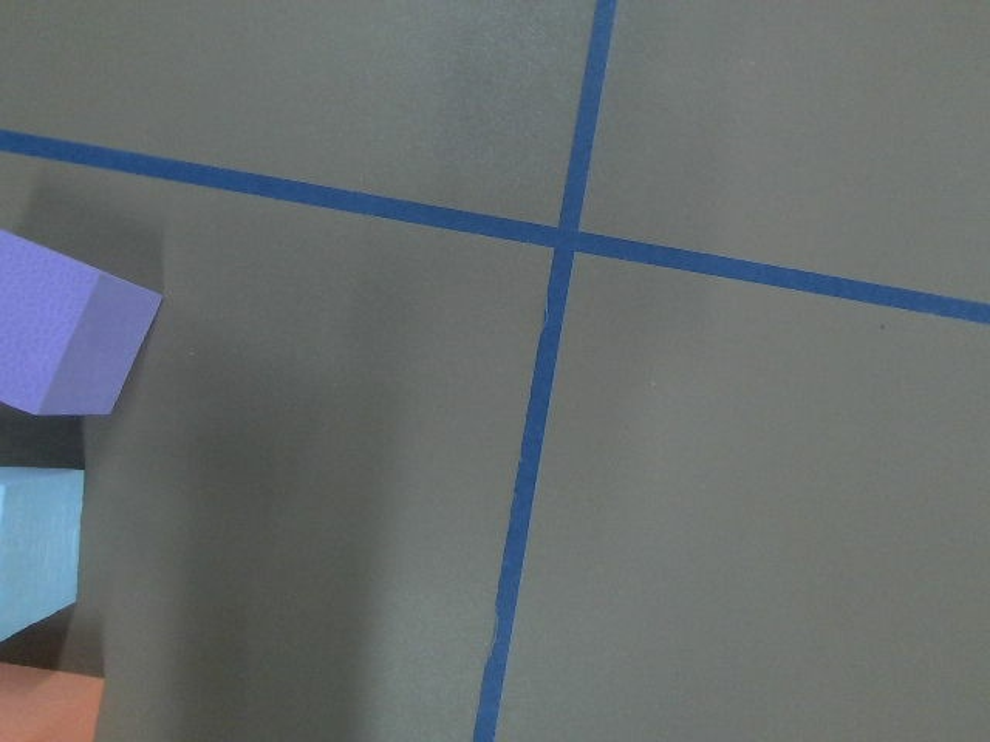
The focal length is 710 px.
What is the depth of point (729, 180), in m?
0.358
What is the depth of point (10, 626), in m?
0.279
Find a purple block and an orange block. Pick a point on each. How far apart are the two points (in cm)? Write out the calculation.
Purple block: at (73, 320), depth: about 27.7 cm
Orange block: at (47, 704), depth: about 30.0 cm
Gap across the image: about 16.3 cm
Depth gap = 30.0 - 27.7 = 2.3 cm
Total distance = sqrt(gap across the image^2 + depth gap^2) = sqrt(16.3^2 + 2.3^2) = 16.5 cm
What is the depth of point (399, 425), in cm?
34.4
